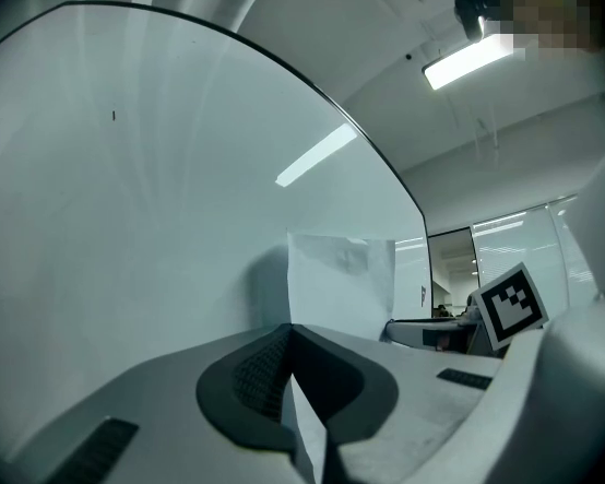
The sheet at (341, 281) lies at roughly 6.5 inches from the camera.
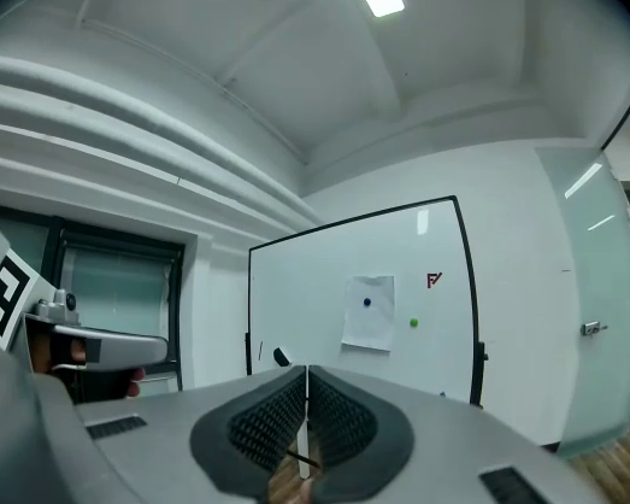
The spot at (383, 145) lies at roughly 68.5 inches from the camera.
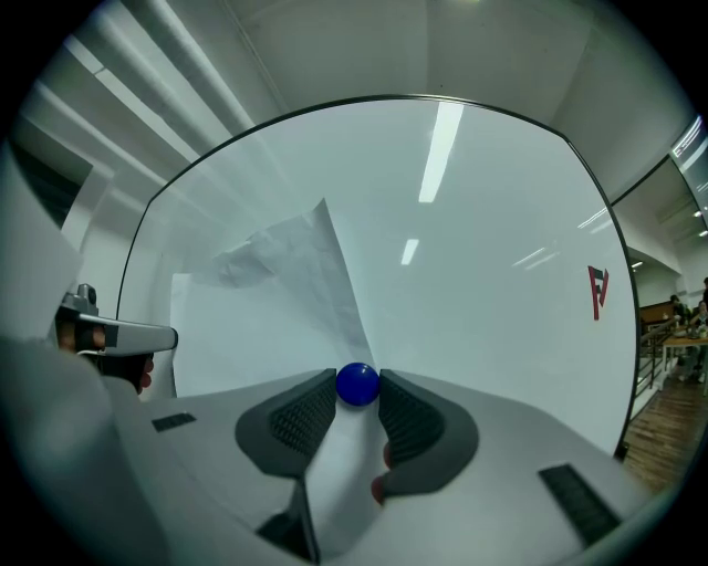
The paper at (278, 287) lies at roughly 5.3 inches from the camera.
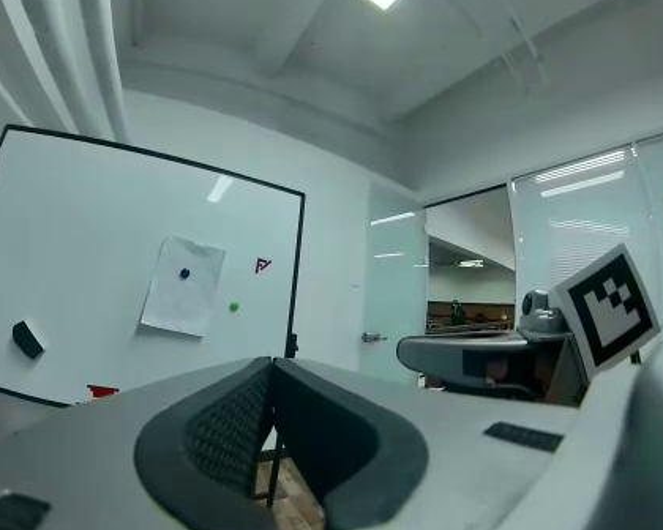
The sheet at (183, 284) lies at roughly 26.1 inches from the camera.
